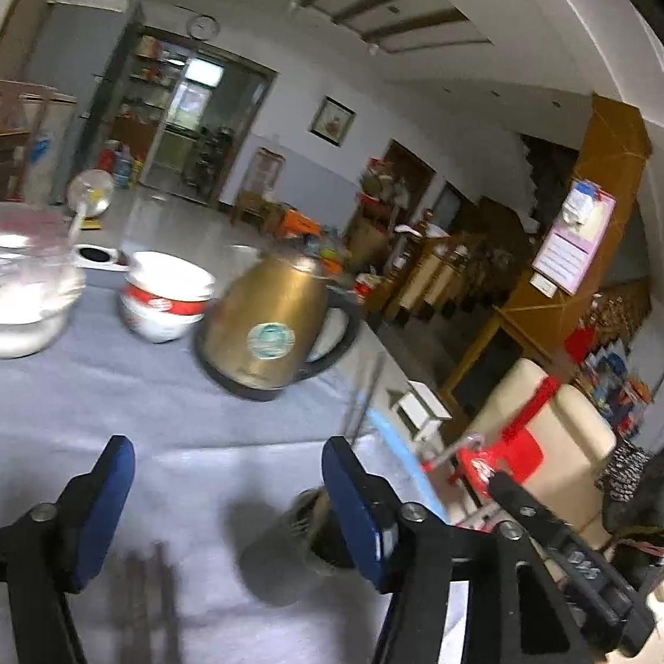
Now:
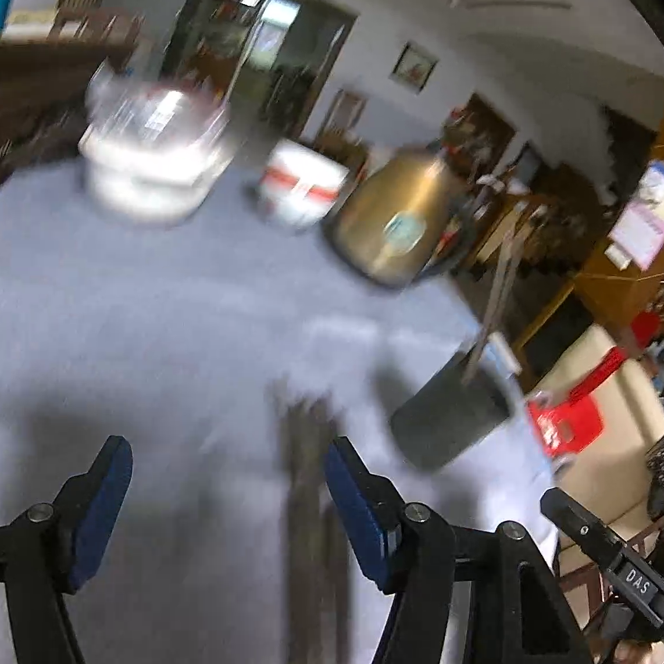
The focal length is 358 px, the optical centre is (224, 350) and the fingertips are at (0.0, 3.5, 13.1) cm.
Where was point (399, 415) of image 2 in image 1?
[249, 553]
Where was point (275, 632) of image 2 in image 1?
out of view
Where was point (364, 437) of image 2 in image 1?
[211, 578]
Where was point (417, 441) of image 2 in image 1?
[260, 583]
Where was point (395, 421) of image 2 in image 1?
[244, 559]
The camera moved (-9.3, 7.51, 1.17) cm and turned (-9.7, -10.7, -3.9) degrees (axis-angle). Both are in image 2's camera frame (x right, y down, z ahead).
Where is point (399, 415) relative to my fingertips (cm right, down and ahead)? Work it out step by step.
In image 1: (249, 553)
Lens distortion: too large to triangulate
Estimated depth ≈ 29.6 cm
Right of the camera ≈ 16.0 cm
Down from the camera ≈ 5.9 cm
Offset = (right, down, depth) − fingertips = (16.0, 5.9, 29.6) − (0.0, 3.5, 13.1) = (16.0, 2.4, 16.5) cm
Between the fingers? no
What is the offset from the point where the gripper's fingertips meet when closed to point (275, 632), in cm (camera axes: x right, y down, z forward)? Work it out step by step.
In image 1: out of view, so can't triangulate
Estimated depth ≈ 16.1 cm
Right of the camera ≈ 3.0 cm
Down from the camera ≈ 16.7 cm
Offset = (right, down, depth) − fingertips = (3.0, 16.7, 16.1) − (0.0, 3.5, 13.1) = (3.0, 13.2, 3.0) cm
Between the fingers? no
